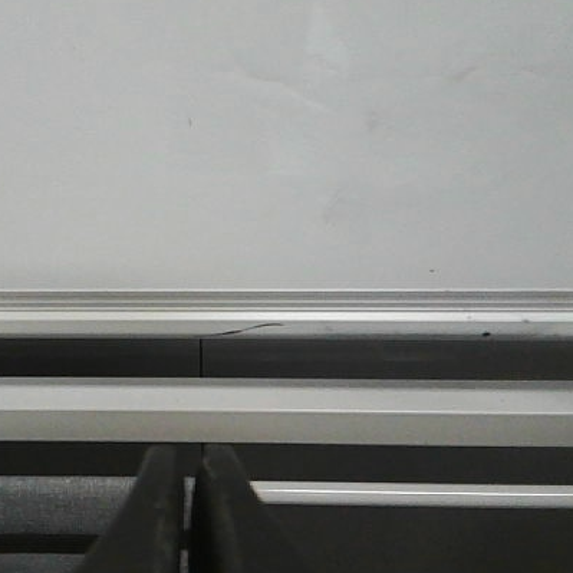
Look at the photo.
Q: Alignment to the board seen at (188, 125), two components please: lateral and vertical. In m, please. Number only. Use signs: + is right and down.
A: [0.002, -0.044]
Q: Would a 0.07 m advance of the TCP along its approach vector fall short of the board seen at (188, 125)?
A: Yes.
